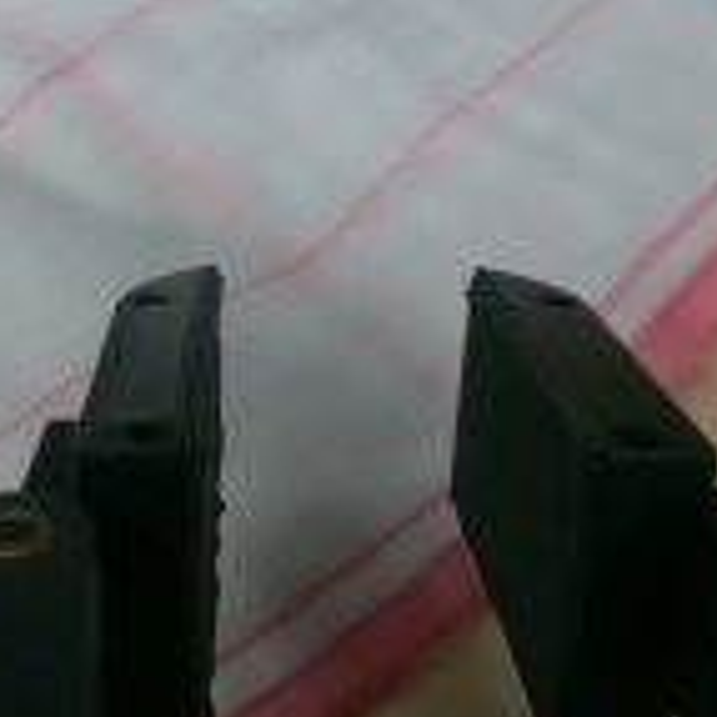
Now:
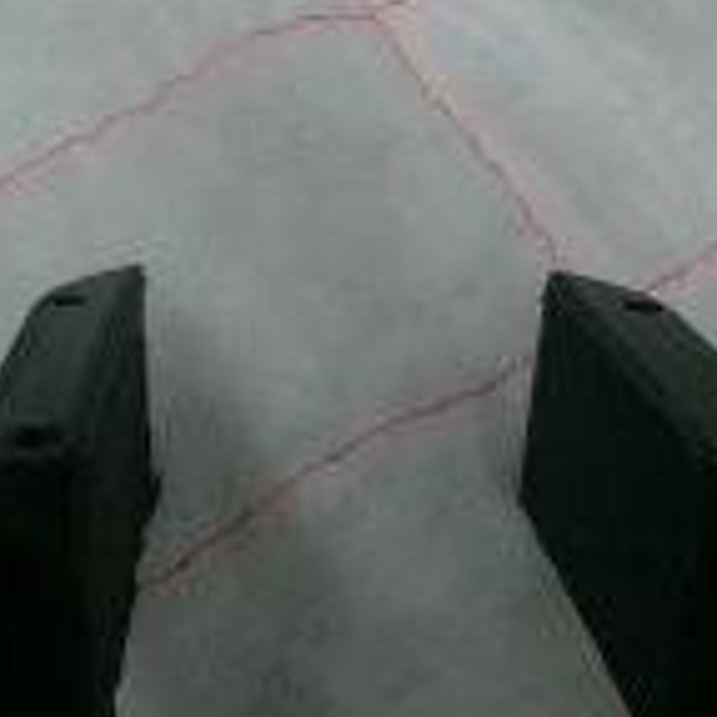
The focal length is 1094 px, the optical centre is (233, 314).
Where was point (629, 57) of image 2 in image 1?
out of view
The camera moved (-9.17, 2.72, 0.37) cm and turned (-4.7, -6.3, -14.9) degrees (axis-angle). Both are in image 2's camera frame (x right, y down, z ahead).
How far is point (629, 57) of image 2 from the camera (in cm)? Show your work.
In image 1: out of view, so can't triangulate
Estimated depth ≈ 13.3 cm
